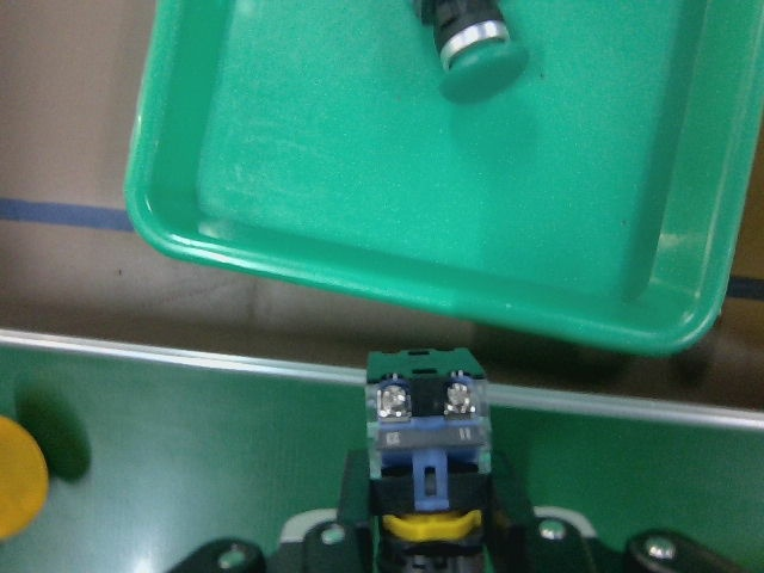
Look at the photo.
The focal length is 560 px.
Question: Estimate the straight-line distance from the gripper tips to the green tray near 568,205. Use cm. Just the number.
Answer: 14.7

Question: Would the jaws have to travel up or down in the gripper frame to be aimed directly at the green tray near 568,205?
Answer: up

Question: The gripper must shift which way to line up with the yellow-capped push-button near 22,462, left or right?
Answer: left

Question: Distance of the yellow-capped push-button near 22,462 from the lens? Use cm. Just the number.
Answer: 18.5

